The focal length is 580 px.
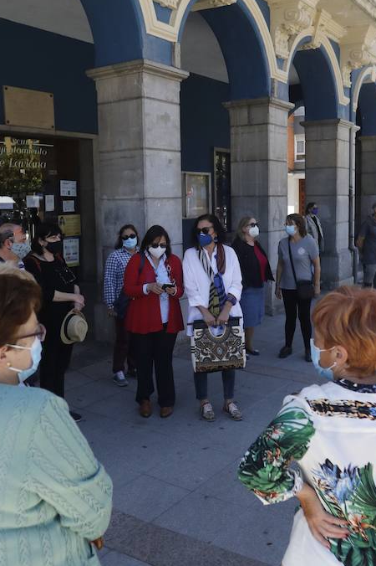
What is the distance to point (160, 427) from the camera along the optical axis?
541 cm

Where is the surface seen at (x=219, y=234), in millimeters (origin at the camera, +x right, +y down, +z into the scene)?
(301, -468, 5551)

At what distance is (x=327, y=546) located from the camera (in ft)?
5.82

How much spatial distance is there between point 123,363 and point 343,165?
26.3 ft

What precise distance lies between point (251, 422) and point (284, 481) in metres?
3.82

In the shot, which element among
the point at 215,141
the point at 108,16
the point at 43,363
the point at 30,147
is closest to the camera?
the point at 43,363

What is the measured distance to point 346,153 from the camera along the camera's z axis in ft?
41.9

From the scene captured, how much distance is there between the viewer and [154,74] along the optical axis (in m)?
7.18

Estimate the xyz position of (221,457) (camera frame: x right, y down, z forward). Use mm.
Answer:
(268, 1413, 4775)

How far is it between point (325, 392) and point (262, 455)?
0.26 m

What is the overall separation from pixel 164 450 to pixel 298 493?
129 inches

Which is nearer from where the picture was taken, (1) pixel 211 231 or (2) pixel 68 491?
(2) pixel 68 491

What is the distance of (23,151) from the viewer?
899cm

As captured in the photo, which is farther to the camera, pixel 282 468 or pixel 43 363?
pixel 43 363

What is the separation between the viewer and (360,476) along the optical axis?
1.70 metres

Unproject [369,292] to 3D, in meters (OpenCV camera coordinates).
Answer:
(0.57, 0.03, 1.83)

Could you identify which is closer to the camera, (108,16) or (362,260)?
(108,16)

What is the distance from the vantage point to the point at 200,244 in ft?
17.9

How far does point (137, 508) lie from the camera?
4.00 metres

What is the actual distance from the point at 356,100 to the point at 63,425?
13.5 meters

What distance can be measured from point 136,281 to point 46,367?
112cm

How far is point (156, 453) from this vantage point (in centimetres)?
486

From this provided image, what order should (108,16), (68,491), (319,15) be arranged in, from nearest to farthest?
(68,491)
(108,16)
(319,15)
